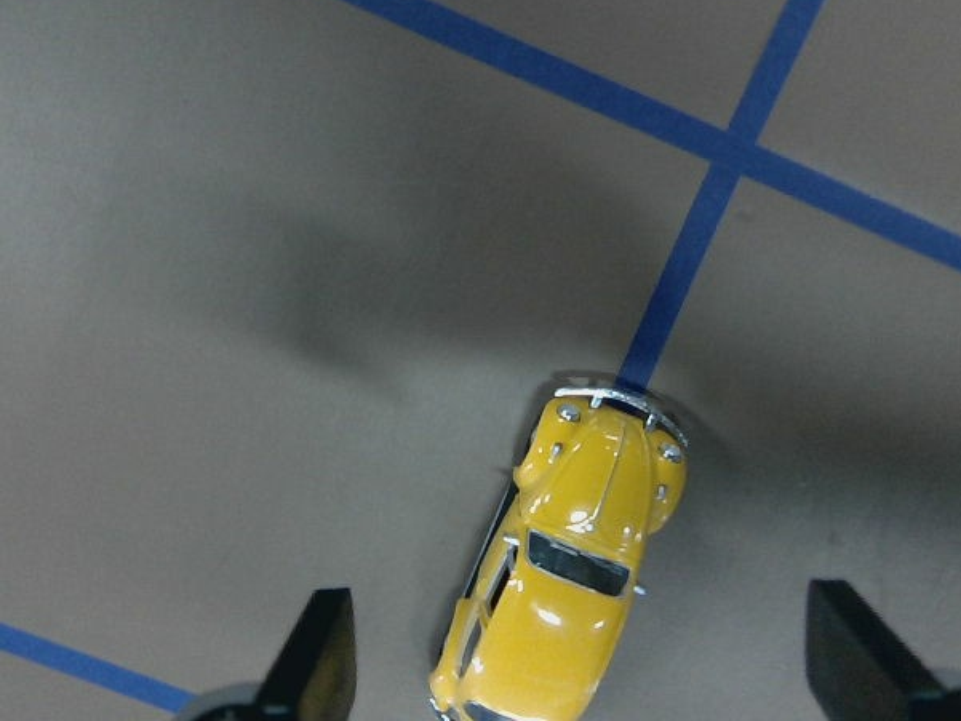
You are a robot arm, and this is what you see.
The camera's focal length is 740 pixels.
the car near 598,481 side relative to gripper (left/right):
Right.
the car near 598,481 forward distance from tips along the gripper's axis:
43 mm.
